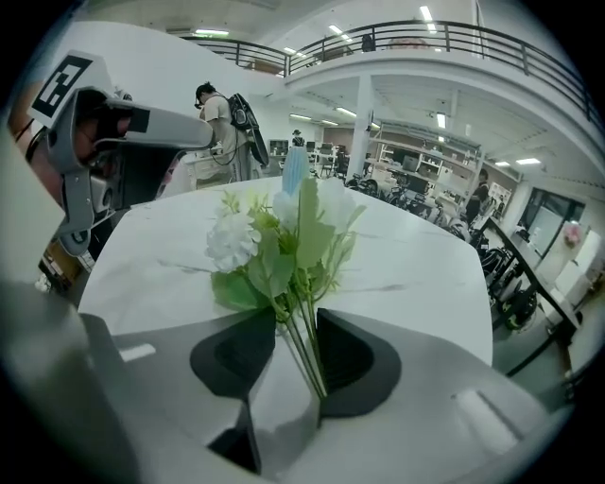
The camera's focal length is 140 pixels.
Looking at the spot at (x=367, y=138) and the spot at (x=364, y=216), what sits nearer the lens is the spot at (x=364, y=216).
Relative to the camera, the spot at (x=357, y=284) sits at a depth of 0.16 metres.
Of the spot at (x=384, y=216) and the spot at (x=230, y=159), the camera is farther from the spot at (x=230, y=159).
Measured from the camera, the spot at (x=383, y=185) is 2.48 metres away.
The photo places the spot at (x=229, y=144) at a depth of 1.22 metres.
